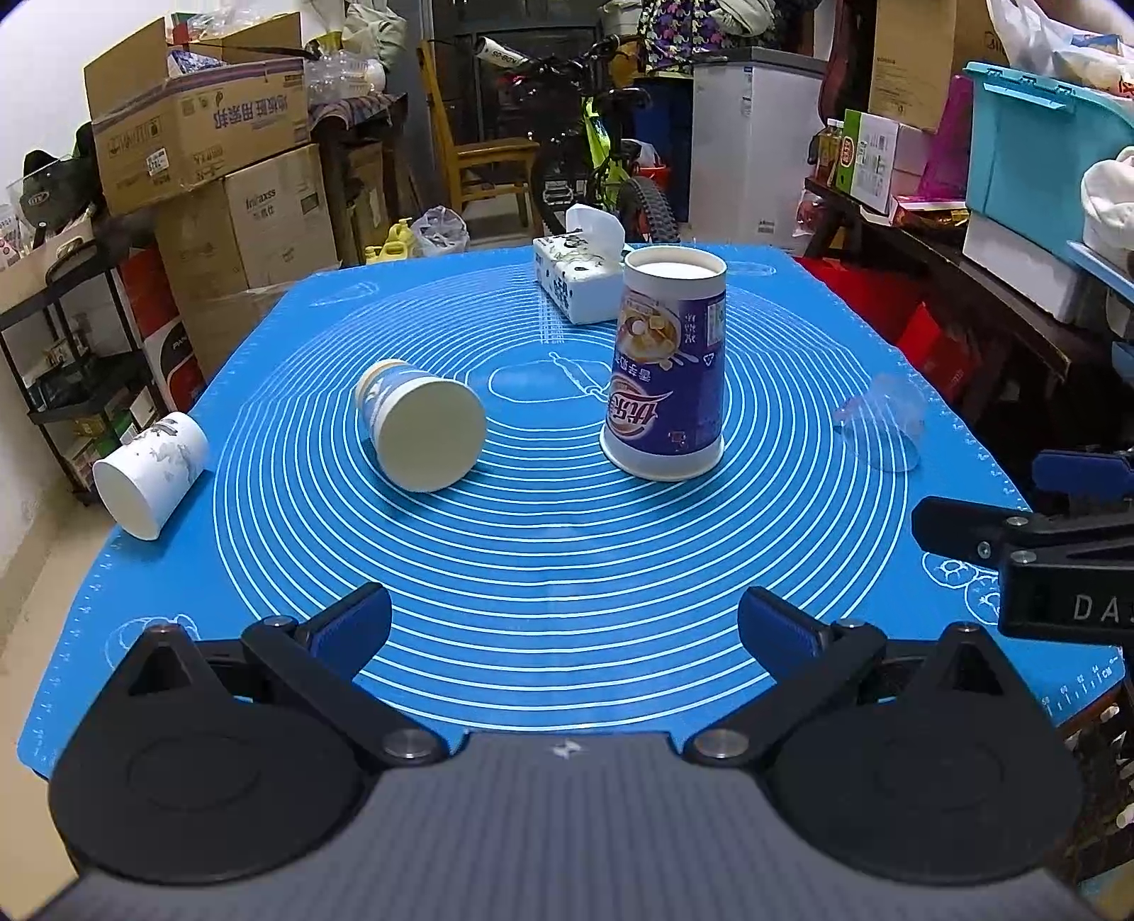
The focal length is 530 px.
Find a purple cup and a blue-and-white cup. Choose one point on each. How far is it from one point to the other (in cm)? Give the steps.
Purple cup: at (667, 376), depth ≈ 27.7 cm
Blue-and-white cup: at (422, 433), depth ≈ 28.8 cm
Difference across the image ≈ 13.7 cm
Depth difference = 28.8 - 27.7 = 1.1 cm
Total distance = √(difference across the image² + depth difference²) = √(13.7² + 1.1²) = 13.7 cm
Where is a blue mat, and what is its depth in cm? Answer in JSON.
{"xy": [553, 567], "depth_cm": 26.8}
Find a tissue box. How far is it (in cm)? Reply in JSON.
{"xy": [578, 284], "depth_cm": 44.7}
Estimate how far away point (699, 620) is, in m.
0.239
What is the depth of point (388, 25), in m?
1.295
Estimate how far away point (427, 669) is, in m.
0.223
